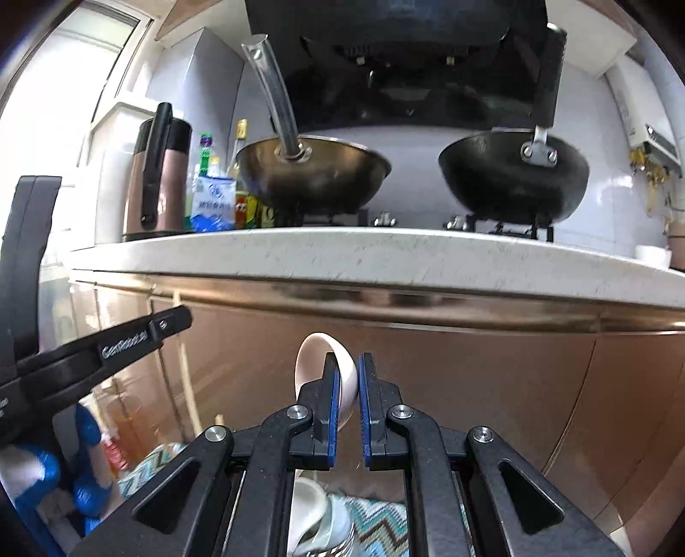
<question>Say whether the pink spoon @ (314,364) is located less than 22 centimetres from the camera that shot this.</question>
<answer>yep</answer>
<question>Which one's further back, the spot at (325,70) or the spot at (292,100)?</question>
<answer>the spot at (292,100)</answer>
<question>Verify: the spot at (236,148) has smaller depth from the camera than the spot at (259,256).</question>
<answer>nope</answer>
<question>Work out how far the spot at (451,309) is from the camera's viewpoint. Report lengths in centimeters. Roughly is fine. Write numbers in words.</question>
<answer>twenty-one centimetres</answer>
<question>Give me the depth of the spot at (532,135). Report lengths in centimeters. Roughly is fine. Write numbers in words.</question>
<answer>twenty-six centimetres</answer>
